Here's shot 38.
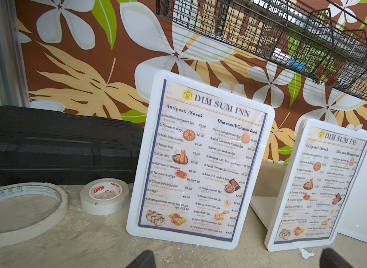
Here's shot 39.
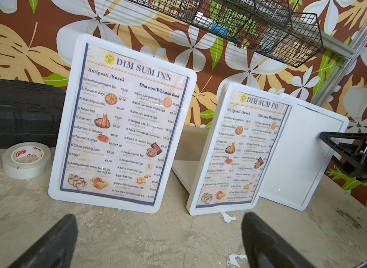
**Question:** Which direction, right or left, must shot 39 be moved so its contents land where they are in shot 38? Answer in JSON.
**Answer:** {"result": "right"}

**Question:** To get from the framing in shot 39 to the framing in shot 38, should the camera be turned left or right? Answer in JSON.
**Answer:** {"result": "left"}

